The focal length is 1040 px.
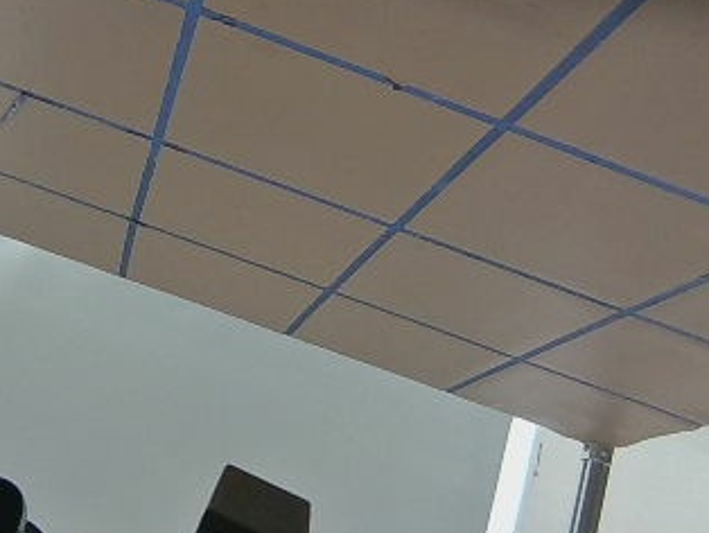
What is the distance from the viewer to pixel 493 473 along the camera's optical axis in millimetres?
2242

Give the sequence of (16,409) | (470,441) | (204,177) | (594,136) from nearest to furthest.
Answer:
1. (594,136)
2. (204,177)
3. (16,409)
4. (470,441)

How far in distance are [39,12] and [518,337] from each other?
0.663 m

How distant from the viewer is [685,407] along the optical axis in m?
1.282

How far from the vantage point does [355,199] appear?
0.968 metres

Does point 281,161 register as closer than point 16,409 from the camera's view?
Yes

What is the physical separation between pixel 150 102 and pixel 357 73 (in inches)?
8.47

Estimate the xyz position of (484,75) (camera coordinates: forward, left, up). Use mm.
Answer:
(724, -87, 129)

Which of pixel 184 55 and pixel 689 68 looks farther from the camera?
pixel 184 55

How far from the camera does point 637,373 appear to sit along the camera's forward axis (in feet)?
4.009

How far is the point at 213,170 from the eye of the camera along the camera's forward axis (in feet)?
3.235

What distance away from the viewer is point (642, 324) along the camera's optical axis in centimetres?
107.6

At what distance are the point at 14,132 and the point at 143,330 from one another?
1178 millimetres

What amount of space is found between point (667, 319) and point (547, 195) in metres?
0.255

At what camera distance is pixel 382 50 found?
72.3cm

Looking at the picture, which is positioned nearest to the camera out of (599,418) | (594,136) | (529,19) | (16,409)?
(529,19)

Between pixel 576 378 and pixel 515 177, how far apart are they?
1.642 feet

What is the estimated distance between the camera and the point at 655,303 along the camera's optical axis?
1018 millimetres

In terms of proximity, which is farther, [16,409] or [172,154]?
[16,409]

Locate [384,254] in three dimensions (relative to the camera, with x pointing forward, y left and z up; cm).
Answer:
(107.1, -3.0, 1.3)

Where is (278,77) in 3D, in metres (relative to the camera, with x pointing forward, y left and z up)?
(0.793, 0.058, 0.143)

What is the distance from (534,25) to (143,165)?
0.480 metres

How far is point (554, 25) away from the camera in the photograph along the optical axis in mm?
655
